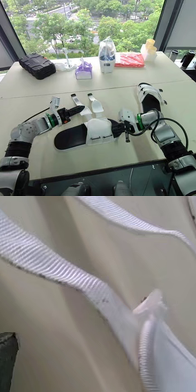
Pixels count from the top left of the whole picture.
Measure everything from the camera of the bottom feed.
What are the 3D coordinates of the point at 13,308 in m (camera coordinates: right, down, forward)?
(-0.026, 0.005, 0.112)

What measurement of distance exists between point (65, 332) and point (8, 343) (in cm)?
4.1

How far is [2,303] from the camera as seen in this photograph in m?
0.109

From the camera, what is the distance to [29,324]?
114mm

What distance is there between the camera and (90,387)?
4.90 inches

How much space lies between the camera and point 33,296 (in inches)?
4.80

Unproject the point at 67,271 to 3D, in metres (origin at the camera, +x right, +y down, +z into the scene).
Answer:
(-0.008, -0.006, 0.096)

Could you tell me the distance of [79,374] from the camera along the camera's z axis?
0.403ft

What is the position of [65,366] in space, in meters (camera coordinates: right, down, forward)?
(-0.011, 0.024, 0.120)

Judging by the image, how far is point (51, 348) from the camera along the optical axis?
11.8 centimetres

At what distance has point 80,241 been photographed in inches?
6.59

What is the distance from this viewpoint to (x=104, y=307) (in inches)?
3.79

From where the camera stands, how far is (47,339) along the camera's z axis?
0.118 metres
